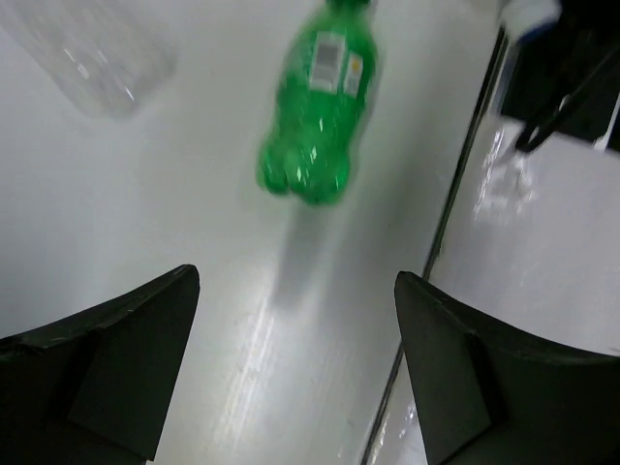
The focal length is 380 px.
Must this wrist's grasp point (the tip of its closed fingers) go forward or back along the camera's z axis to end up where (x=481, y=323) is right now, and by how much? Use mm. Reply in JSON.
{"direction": "back", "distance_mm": 57}

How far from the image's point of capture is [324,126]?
234 mm

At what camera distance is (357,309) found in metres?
0.278

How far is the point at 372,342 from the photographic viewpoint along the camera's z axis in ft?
0.906

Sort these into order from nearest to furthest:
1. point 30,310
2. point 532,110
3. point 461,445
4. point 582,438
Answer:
point 582,438, point 461,445, point 532,110, point 30,310

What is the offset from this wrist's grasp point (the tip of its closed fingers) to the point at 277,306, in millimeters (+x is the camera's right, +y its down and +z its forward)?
(-18, 36, 133)

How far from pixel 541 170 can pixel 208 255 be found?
24.9cm

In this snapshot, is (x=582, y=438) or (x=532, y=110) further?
(x=532, y=110)

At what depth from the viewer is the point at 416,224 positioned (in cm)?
27.8

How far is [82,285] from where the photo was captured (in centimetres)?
29.2

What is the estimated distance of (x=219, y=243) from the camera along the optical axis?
0.287 meters

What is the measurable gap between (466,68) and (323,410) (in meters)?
0.273

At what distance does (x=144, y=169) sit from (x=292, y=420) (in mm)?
220

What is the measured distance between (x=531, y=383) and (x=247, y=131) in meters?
0.265

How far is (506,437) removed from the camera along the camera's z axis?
68 mm

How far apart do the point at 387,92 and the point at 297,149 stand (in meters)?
0.096

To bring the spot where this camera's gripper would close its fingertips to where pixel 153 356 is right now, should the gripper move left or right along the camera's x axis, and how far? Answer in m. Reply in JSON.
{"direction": "left", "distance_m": 0.039}

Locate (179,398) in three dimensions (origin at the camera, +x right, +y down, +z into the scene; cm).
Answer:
(-9.8, 12.2, 28.4)

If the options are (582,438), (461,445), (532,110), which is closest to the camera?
(582,438)

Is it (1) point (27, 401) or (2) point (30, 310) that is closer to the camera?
(1) point (27, 401)

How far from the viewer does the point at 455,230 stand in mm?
273

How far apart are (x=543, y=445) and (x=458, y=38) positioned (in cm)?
29.5

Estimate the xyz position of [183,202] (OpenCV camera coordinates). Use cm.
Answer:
(-9.6, -2.5, 29.0)

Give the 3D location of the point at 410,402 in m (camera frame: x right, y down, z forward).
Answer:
(0.072, 0.119, 0.271)

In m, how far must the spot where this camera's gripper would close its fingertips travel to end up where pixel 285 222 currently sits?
0.138

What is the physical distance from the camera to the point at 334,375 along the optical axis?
277 millimetres

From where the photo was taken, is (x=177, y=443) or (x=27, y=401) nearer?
(x=27, y=401)
